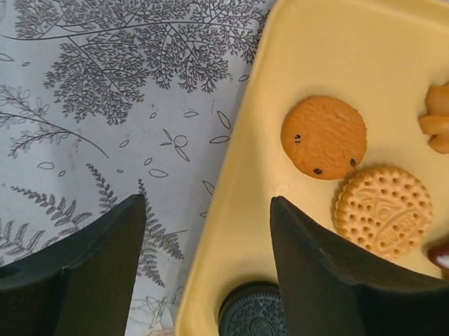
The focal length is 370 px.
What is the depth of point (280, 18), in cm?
18.1
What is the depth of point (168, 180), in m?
0.198
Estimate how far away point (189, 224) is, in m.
0.201
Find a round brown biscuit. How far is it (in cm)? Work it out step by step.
Pixel: (323, 138)
Opposite edges: (294, 106), (355, 167)
Apparent size = sqrt((355 - 294)**2 + (167 - 106)**2) = 86 px
Real size ~ 4.4 cm
Distance = focal length * real size / apparent size = 370 * 4.4 / 86 = 18.9 cm
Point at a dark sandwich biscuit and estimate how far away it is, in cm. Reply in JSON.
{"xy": [252, 320], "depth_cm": 19.1}
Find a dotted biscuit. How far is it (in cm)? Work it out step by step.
Pixel: (381, 211)
Opposite edges: (340, 187), (427, 230)
Apparent size = sqrt((427 - 340)**2 + (230 - 187)**2) = 97 px
Real size ~ 4.9 cm
Distance = focal length * real size / apparent size = 370 * 4.9 / 97 = 18.7 cm
